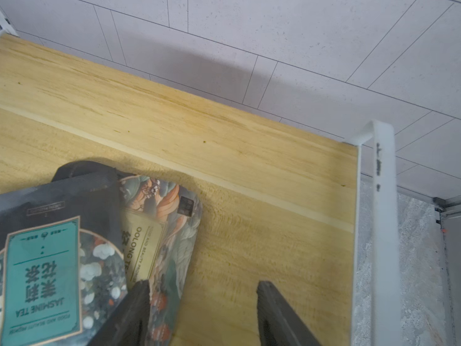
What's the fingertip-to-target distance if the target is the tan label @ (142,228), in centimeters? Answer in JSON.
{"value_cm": 4.4}

